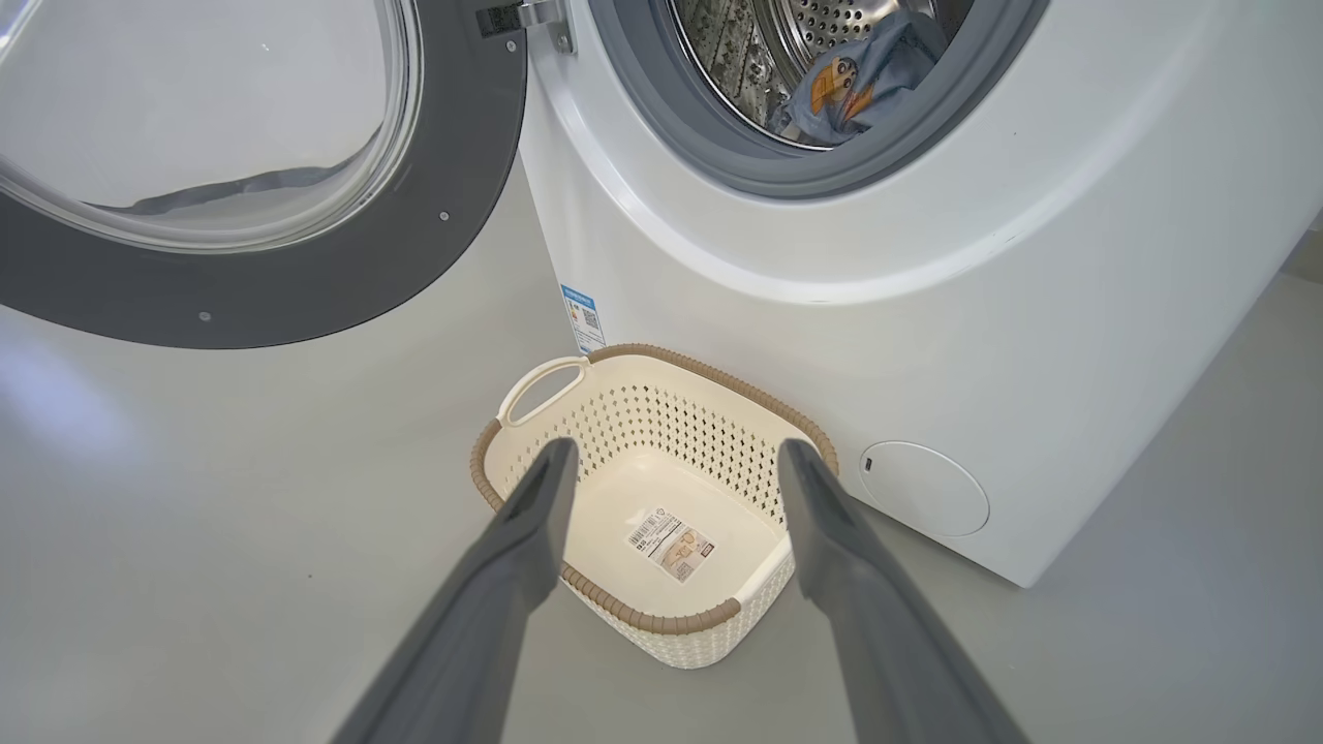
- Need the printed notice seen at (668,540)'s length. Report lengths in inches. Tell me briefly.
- Roughly 2.8 in.
